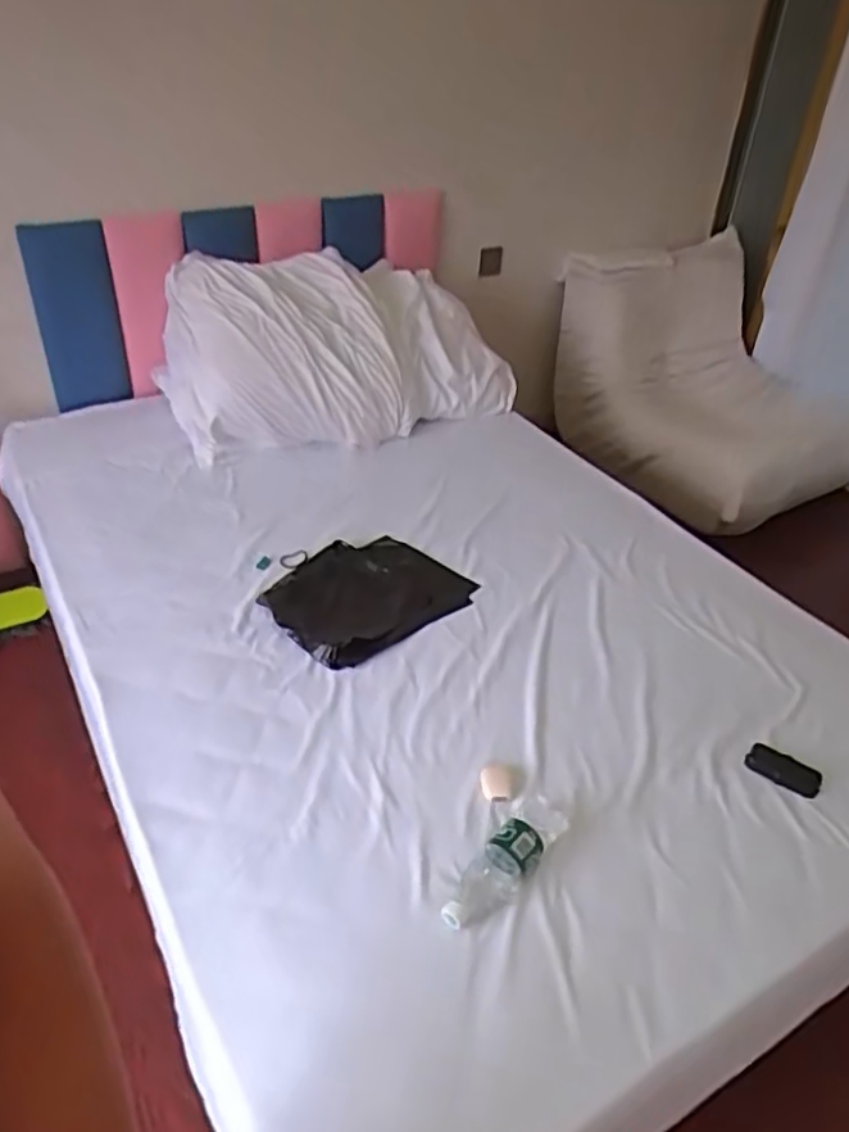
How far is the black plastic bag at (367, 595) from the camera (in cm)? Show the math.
Edges: (257, 603), (478, 585)
Real span: about 43.3 cm
Span in pixels = sqrt((478 - 257)^2 + (603 - 585)^2) = 222 px
Focal length: about 800 px
Distance from the camera = focal length * real span / span in pixels = 800 * 43.3 / 222 = 156.0 cm
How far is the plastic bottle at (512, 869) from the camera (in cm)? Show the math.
Edges: (546, 800), (450, 927)
Real span: about 21.6 cm
Span in pixels = sqrt((546 - 450)^2 + (927 - 800)^2) = 159 px
Distance from the camera = focal length * real span / span in pixels = 800 * 21.6 / 159 = 108.7 cm
